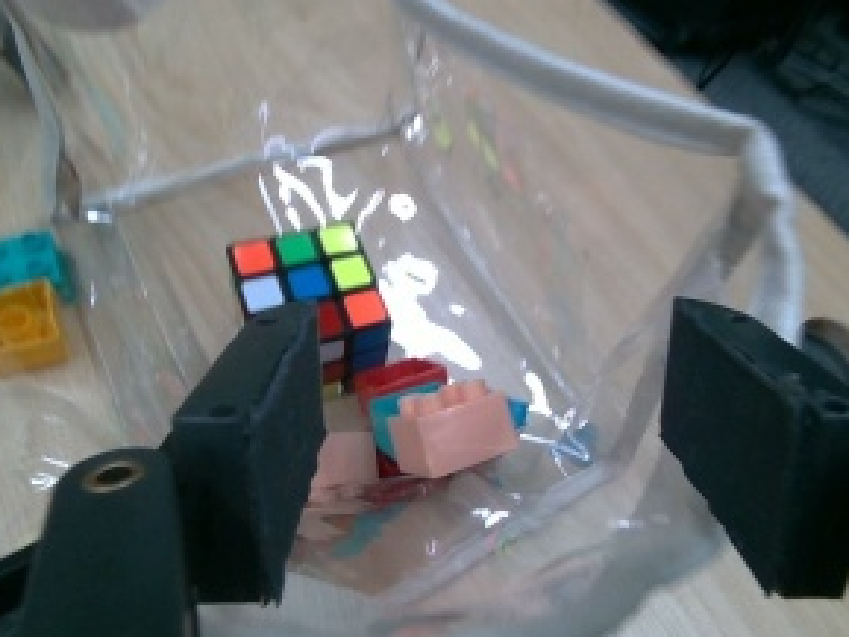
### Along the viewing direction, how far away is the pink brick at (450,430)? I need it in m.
0.208m.

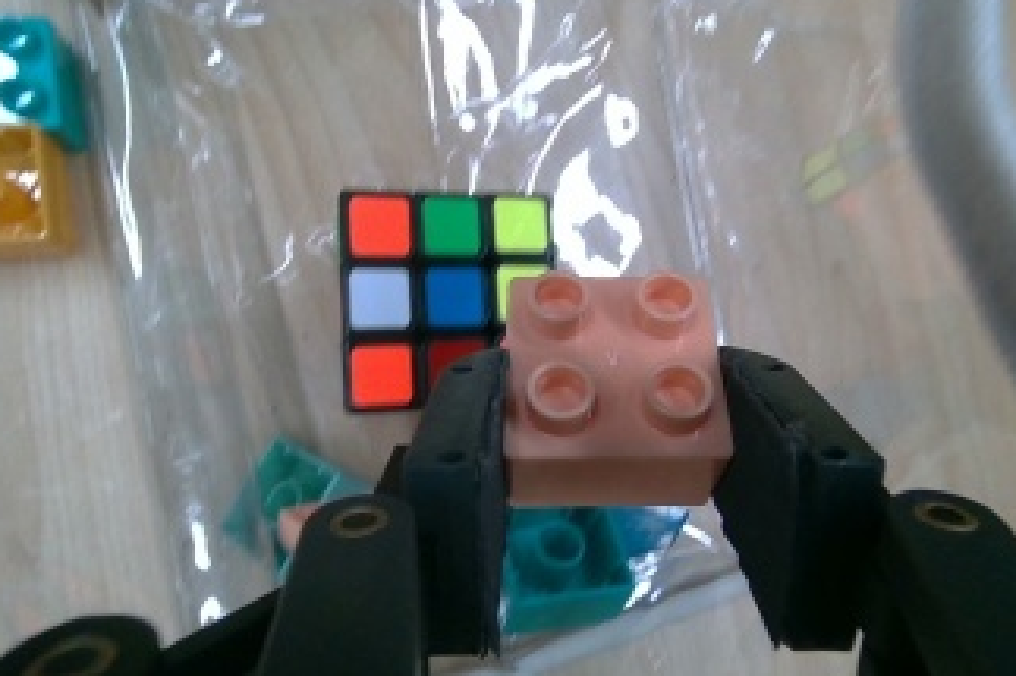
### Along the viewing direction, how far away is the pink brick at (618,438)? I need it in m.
0.092m.

